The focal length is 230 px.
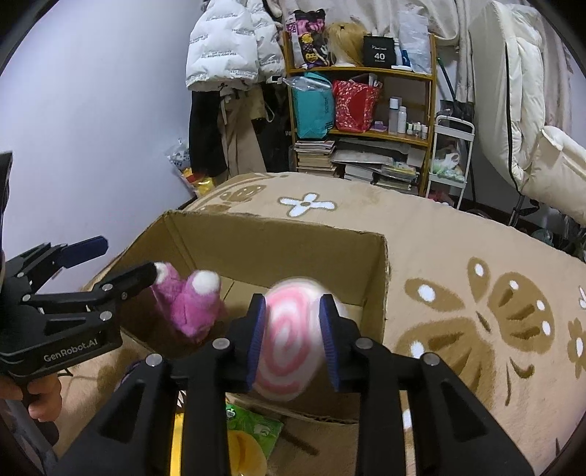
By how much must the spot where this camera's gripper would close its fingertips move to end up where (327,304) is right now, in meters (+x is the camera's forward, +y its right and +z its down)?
(-0.022, 0.016, -0.006)

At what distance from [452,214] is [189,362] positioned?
0.515 metres

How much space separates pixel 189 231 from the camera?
0.254m

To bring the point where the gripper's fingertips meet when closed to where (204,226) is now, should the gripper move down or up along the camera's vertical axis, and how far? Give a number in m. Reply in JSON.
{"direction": "up", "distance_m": 0.055}

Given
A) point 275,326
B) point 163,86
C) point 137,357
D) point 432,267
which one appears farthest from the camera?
point 163,86

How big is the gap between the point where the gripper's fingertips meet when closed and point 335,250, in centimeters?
8.9

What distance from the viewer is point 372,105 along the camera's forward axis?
0.868 m

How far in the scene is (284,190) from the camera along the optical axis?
498mm

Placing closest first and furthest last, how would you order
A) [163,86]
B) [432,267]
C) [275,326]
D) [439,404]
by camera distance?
[439,404] < [275,326] < [432,267] < [163,86]

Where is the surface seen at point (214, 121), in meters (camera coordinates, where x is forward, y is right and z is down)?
(0.932, -0.373, -0.585)

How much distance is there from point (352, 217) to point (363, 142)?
81.1 centimetres

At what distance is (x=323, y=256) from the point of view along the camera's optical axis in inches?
8.41

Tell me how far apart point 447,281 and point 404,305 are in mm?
87

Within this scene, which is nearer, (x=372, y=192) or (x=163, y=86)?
(x=372, y=192)

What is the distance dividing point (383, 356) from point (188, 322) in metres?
0.154

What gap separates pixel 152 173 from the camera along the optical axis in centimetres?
101.4

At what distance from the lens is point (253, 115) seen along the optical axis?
1.011 metres

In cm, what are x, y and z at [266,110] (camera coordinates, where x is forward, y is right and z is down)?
(106.2, -13.7, -71.1)

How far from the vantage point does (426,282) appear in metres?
0.268

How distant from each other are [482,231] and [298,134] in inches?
37.11

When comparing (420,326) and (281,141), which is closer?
(420,326)

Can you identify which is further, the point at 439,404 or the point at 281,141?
the point at 281,141

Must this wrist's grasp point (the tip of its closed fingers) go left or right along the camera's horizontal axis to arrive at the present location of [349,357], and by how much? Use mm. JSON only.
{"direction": "right", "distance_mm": 19}

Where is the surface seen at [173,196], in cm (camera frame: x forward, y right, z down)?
(119.2, -70.8, -27.9)

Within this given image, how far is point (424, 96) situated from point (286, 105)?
766 mm

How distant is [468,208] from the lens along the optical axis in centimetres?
104.5

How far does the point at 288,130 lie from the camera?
1127mm
